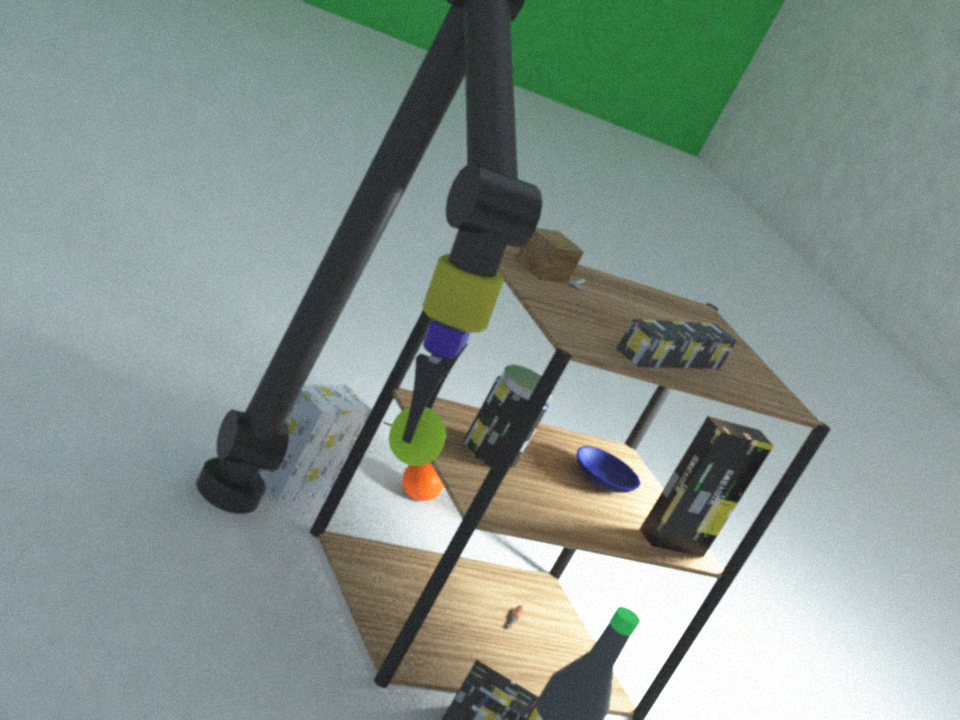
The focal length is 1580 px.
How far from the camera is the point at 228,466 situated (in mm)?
2132

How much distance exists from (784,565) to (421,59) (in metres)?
2.693

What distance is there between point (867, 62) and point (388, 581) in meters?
3.487

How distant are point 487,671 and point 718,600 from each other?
343 mm

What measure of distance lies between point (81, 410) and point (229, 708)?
0.592 metres

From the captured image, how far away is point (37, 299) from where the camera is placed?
2.417 metres

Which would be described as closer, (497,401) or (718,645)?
(497,401)

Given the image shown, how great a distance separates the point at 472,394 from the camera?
2883 millimetres

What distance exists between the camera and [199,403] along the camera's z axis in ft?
7.770

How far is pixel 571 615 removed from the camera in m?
2.316

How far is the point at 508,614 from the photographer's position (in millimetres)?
2233

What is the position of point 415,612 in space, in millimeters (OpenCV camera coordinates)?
(-78, 306, 1908)

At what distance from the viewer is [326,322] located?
80.17 inches

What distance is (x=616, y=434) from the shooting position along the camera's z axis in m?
3.040

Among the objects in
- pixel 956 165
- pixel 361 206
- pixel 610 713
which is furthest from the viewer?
pixel 956 165

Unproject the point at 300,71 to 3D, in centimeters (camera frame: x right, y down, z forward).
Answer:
(-48.6, -78.2, 426.9)

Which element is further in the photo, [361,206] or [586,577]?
[586,577]

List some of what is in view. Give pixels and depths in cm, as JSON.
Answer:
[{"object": "bowl", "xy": [607, 470], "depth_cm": 218.2}, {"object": "box", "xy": [317, 441], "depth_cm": 220.3}]
